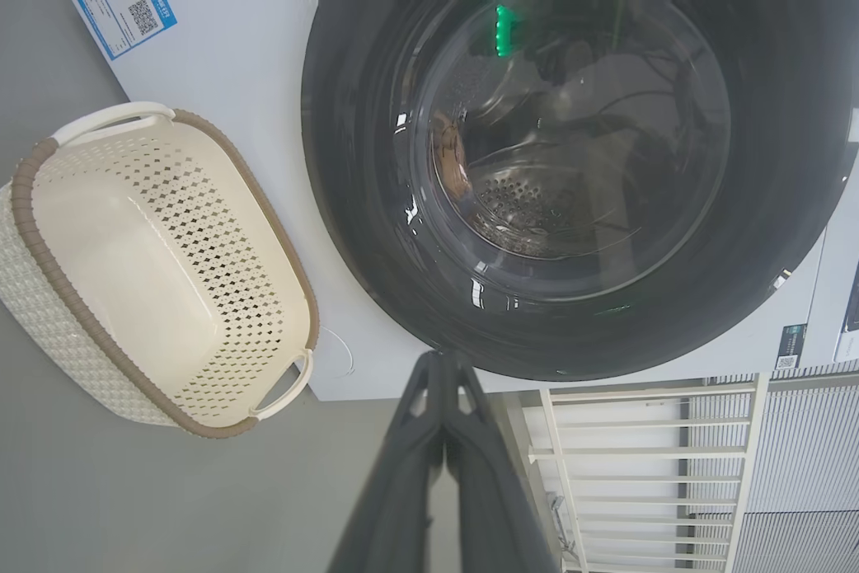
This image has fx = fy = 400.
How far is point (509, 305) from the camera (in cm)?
44.6
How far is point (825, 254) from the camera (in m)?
0.375
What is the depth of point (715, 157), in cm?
34.0
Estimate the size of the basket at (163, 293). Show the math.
Physical span ≈ 27.4 cm
Opposite edges: (56, 132), (252, 426)
Apparent span = √((252 − 56)² + (426 − 132)²) = 353 px
